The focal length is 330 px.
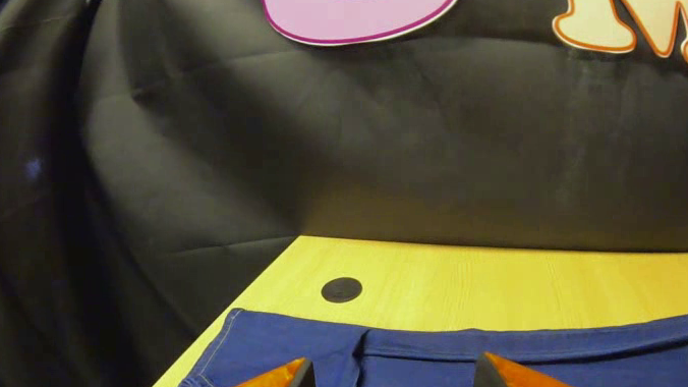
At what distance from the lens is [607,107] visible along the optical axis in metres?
0.291

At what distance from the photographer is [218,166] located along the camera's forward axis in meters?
0.544

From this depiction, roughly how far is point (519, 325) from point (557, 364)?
0.231 ft

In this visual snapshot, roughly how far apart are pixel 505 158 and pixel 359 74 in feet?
0.738

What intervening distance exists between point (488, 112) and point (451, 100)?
0.048 metres

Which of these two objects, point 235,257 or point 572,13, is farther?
point 235,257

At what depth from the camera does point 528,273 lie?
0.370 metres

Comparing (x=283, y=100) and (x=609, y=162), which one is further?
(x=283, y=100)

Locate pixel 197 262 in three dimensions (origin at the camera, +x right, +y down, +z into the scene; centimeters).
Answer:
(-31.6, 15.4, 63.2)

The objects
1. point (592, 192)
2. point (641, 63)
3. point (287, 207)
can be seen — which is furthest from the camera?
point (287, 207)

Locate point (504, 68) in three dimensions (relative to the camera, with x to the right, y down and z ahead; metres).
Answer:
(0.180, -0.174, 0.326)

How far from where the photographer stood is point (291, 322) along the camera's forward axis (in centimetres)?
34.1

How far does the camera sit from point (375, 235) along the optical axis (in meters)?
0.518

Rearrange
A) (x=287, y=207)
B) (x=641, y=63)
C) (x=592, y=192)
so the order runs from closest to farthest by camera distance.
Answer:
1. (x=641, y=63)
2. (x=592, y=192)
3. (x=287, y=207)

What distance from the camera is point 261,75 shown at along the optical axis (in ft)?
1.448

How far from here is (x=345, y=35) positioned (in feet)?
1.213

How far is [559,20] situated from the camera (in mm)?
264

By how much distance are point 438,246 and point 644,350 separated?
340 millimetres

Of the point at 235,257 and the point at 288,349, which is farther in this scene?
the point at 235,257

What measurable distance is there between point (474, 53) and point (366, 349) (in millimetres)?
389

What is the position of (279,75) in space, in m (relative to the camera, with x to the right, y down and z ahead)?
(-0.096, -0.191, 0.433)

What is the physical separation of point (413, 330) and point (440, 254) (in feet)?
0.561

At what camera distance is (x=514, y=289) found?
34.5 cm
